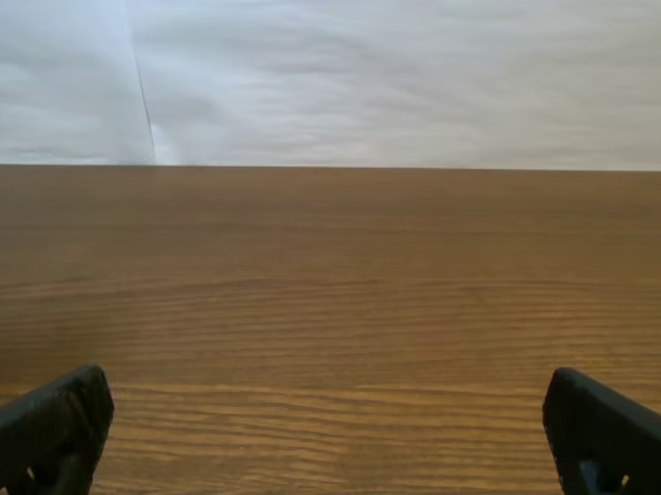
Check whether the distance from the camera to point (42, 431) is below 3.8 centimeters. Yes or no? No.
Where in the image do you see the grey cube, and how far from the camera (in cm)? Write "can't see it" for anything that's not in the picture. can't see it
